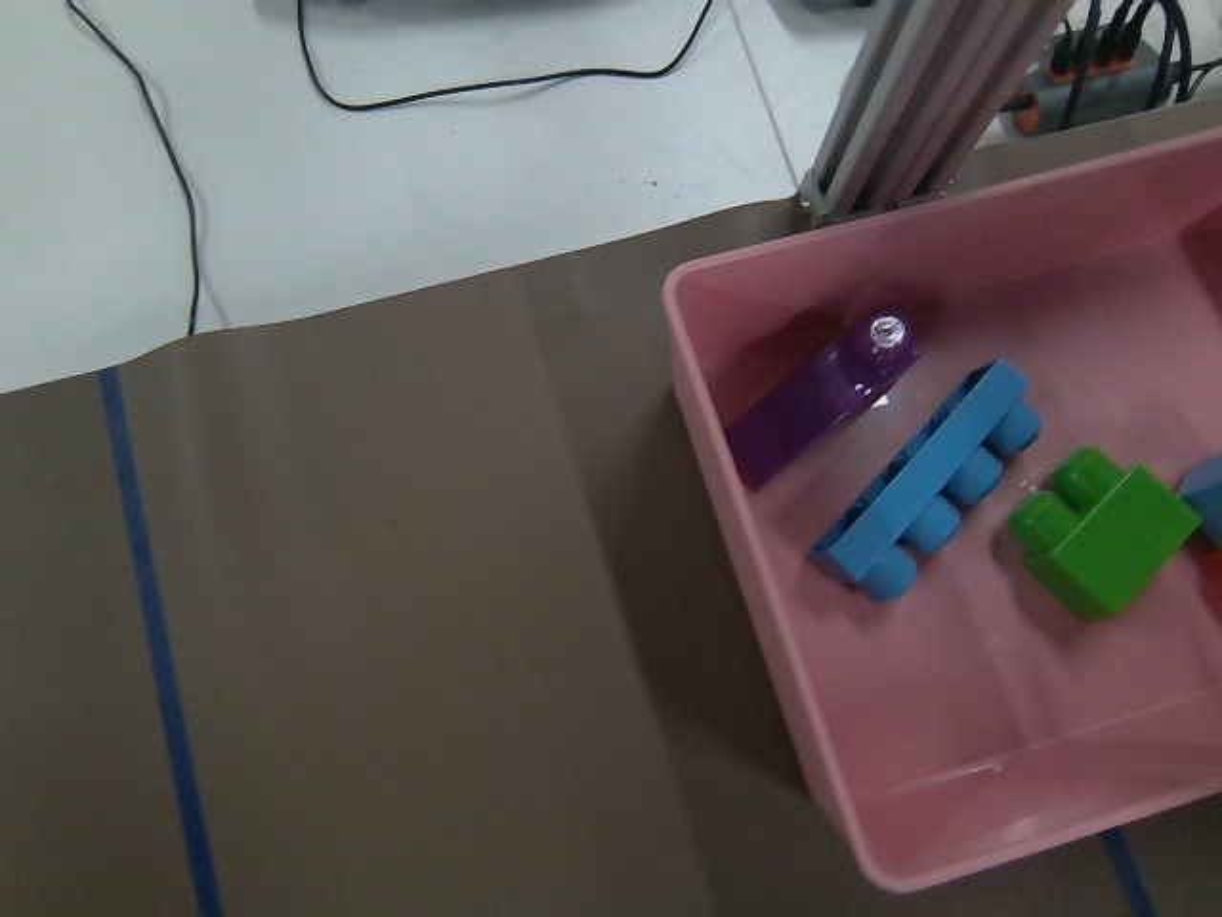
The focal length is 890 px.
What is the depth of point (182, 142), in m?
0.588
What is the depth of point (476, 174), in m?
0.586
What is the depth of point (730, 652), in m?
0.413
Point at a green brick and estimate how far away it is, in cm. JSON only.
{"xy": [1096, 535], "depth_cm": 39.5}
